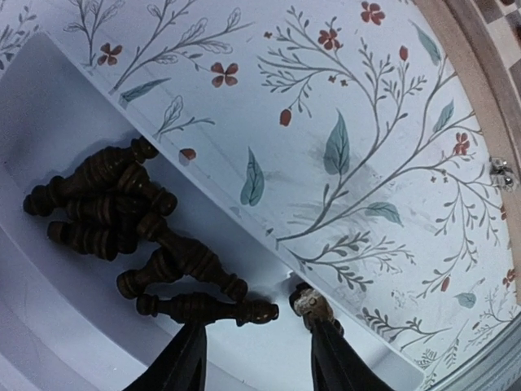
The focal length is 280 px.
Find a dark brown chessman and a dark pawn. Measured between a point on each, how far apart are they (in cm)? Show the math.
Dark brown chessman: at (192, 257), depth ≈ 11.6 cm
Dark pawn: at (159, 269), depth ≈ 11.4 cm
Offset in the image plane ≈ 1.6 cm
Depth offset = 11.6 - 11.4 = 0.2 cm
Straight-line distance = √(offset in the image plane² + depth offset²) = √(1.6² + 0.2²) = 1.6 cm
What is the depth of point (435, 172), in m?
0.139
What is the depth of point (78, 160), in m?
0.119
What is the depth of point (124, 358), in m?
0.130
